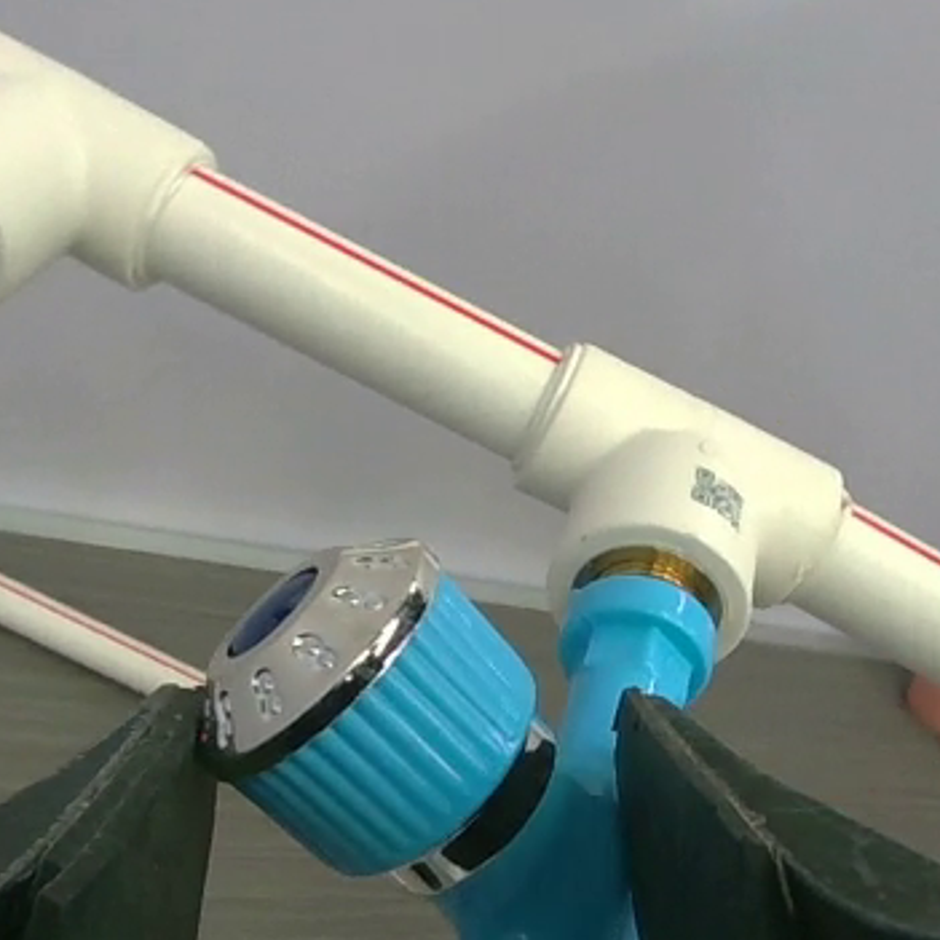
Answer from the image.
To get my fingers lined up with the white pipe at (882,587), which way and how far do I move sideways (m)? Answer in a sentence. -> Measured left/right from the fingertips, the white pipe at (882,587) sits 0.094 m right.
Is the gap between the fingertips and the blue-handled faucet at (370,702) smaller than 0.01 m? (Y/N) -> N
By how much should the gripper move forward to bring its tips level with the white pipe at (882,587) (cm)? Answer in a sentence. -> The forward distance from the fingertips along the gripper's axis to the white pipe at (882,587) is 5.4 cm.
